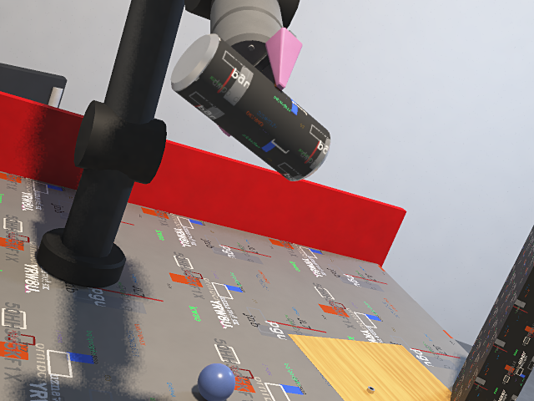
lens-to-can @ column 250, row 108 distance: 1.8 ft
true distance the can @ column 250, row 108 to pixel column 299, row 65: 9.4 ft
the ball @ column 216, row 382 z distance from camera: 2.6 ft
